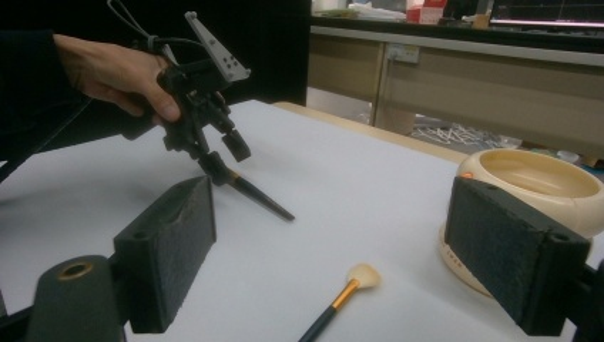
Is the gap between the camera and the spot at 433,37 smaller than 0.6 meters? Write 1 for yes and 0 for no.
0
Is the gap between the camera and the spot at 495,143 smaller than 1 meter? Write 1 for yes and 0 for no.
0
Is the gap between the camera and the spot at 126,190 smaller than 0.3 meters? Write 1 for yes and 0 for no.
0
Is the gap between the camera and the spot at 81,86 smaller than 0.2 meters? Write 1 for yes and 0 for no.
0
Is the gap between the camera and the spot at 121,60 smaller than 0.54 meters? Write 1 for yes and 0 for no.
1
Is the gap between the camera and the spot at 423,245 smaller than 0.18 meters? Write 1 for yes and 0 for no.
0
